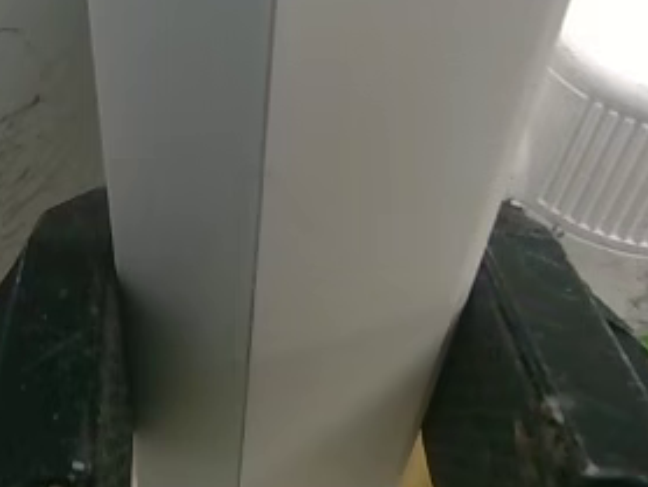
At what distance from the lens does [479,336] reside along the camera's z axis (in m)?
0.072

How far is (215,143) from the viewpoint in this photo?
0.060 metres

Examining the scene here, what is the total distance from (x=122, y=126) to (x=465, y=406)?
3.5 cm

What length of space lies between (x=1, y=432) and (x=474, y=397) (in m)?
0.035

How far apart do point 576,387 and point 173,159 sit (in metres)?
0.031

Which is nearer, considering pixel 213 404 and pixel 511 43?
pixel 511 43

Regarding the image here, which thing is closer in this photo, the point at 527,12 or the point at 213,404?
the point at 527,12

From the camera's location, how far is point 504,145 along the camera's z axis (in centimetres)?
6.3

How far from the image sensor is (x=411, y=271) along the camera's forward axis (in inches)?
2.70

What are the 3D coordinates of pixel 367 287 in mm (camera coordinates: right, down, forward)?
(3, 3, 69)

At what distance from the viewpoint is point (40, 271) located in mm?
72

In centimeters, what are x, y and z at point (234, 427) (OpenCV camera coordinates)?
(-0.8, 1.6, 8.1)

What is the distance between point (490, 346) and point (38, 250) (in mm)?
37

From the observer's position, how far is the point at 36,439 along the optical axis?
0.060m

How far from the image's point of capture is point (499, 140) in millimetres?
62

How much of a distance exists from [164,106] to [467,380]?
33 millimetres

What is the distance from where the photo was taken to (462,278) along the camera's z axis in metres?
0.070

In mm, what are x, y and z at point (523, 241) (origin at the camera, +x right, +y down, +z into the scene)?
(16, 0, 79)

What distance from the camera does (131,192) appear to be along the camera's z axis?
6.5cm

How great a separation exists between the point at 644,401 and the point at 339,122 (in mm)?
29
